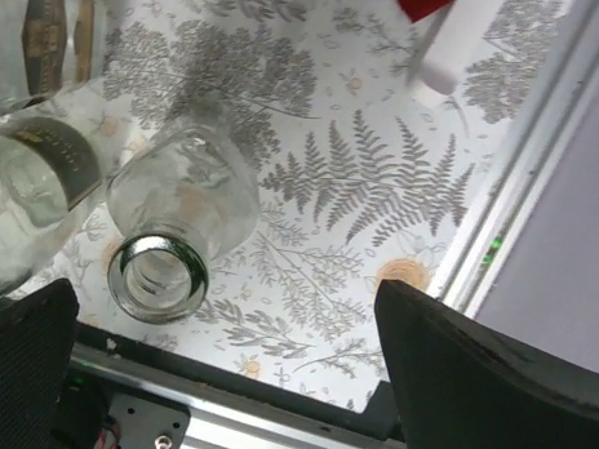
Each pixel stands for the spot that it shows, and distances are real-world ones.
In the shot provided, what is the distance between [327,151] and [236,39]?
10.4 cm

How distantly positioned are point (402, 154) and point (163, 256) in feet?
0.968

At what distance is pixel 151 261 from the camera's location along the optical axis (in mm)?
161

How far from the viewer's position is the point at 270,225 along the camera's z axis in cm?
43.3

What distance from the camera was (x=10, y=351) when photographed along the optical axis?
0.095 m

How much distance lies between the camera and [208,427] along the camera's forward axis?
48.1 centimetres

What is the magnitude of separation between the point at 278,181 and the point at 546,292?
22.4cm

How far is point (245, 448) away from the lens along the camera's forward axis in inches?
19.32

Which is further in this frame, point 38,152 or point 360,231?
point 360,231

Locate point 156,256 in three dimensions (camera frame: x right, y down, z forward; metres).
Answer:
(-0.042, 0.009, 0.161)

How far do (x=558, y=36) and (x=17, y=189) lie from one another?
373 millimetres

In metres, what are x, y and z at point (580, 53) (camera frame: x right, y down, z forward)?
(0.203, -0.125, 0.431)

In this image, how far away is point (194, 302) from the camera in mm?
165

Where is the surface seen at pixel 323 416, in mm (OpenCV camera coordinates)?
(19, 169, 500)

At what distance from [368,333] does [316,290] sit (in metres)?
0.059

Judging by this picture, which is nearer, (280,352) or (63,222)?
(63,222)

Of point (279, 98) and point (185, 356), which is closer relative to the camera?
point (279, 98)

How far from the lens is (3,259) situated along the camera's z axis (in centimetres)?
24.4

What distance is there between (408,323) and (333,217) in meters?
0.315

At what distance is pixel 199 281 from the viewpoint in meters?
0.162

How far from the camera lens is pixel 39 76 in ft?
0.803

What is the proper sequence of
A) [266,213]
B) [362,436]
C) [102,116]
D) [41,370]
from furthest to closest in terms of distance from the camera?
[362,436] → [266,213] → [102,116] → [41,370]

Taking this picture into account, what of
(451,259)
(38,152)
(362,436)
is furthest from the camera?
(362,436)
